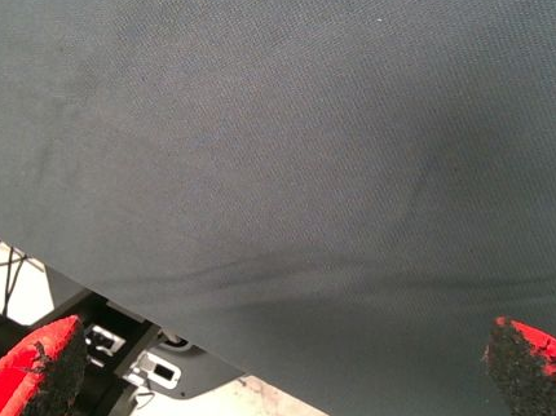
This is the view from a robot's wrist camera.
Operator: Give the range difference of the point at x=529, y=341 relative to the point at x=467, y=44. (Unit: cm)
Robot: Around -4.4 cm
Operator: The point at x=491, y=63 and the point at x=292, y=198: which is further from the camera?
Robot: The point at x=292, y=198
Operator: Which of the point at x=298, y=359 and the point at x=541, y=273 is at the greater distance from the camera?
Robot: The point at x=298, y=359
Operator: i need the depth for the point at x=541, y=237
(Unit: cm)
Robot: Around 15.0 cm
